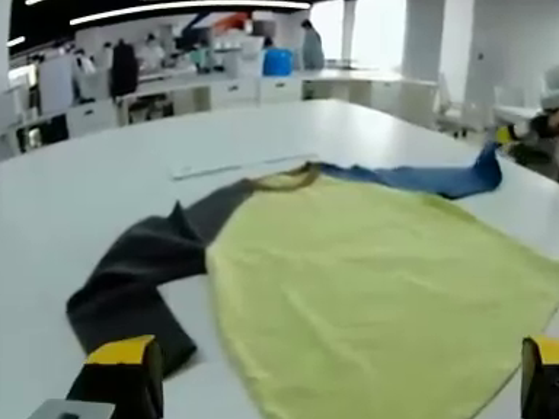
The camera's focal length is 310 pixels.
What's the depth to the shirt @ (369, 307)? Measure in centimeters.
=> 25.0 centimeters.
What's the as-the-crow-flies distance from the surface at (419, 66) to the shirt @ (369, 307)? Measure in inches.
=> 168.7 inches.
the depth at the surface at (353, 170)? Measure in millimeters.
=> 510 millimeters.
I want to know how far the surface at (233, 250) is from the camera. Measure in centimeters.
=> 33.1 centimeters.
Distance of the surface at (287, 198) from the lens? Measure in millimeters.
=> 431 millimeters.
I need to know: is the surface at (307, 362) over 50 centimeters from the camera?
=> No.
